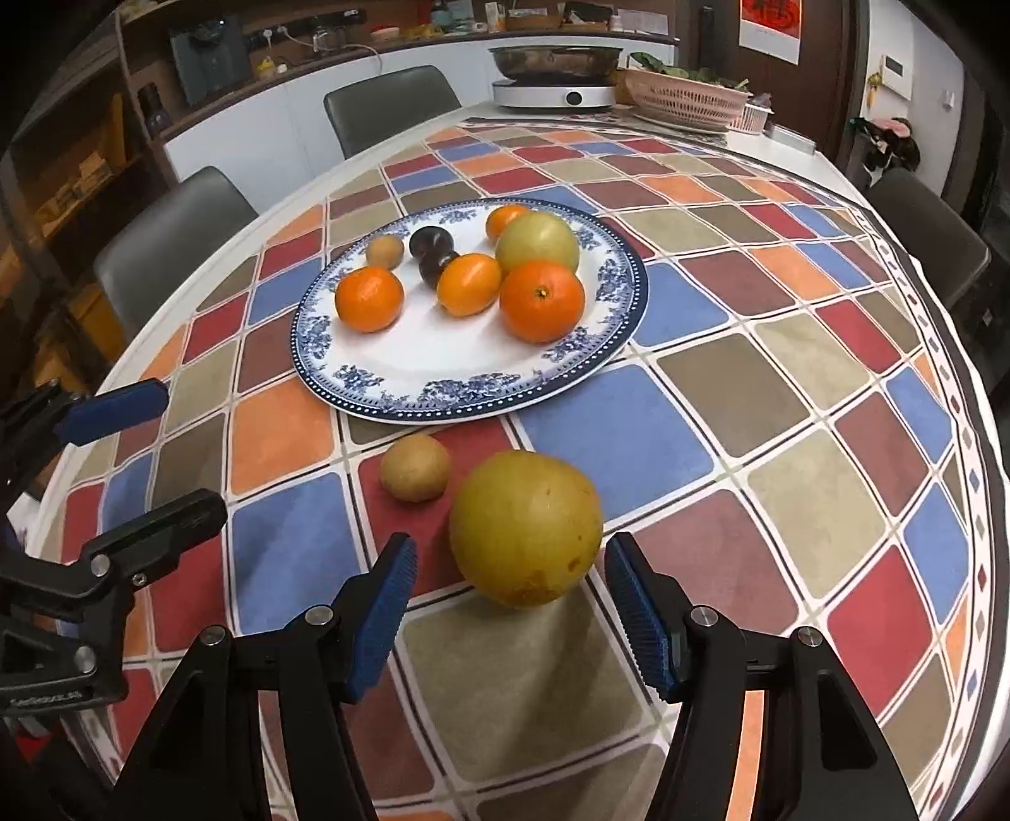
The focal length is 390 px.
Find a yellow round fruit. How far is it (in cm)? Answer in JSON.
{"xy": [524, 517], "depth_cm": 10.2}
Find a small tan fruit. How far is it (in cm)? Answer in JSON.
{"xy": [415, 466], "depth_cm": 13.8}
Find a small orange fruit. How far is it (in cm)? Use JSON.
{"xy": [370, 295], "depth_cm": 18.8}
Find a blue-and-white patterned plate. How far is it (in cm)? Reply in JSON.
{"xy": [433, 366], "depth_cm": 18.8}
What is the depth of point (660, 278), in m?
0.22
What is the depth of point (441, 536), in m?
0.15
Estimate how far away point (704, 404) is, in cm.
16.8
